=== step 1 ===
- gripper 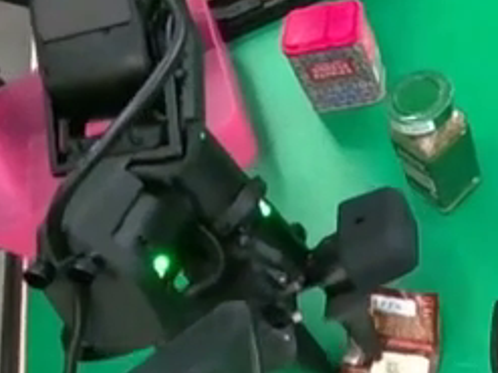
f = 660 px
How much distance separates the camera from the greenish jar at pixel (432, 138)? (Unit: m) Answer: 0.424 m or so.
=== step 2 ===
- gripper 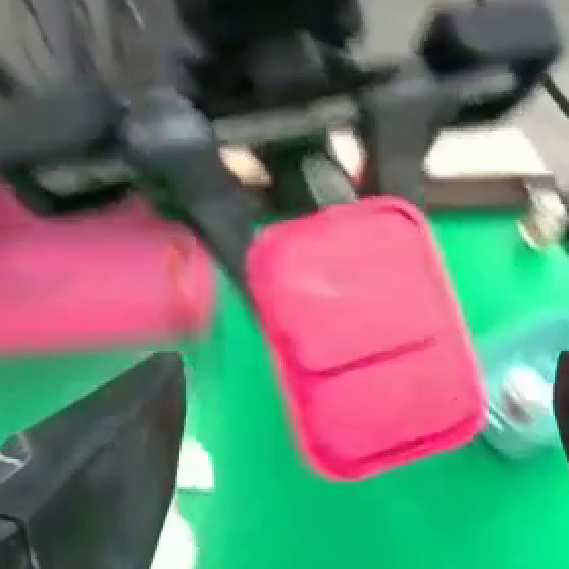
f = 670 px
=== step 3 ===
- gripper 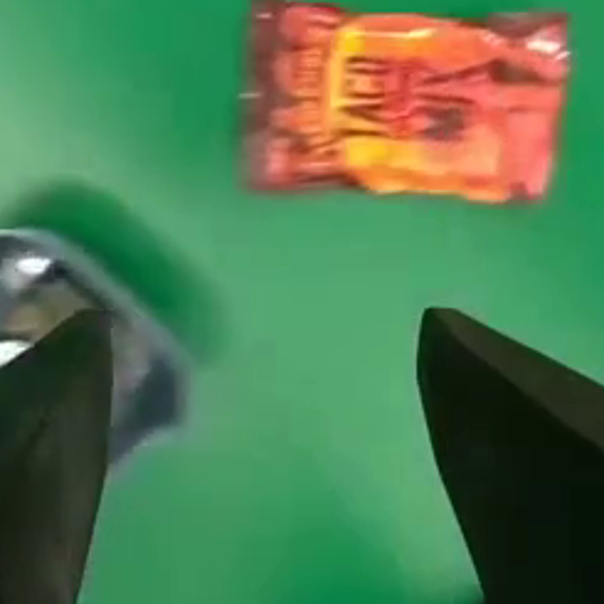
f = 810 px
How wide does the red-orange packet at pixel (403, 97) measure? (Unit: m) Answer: I'd put it at 0.071 m.
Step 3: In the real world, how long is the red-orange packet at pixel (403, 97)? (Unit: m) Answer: Maybe 0.124 m.
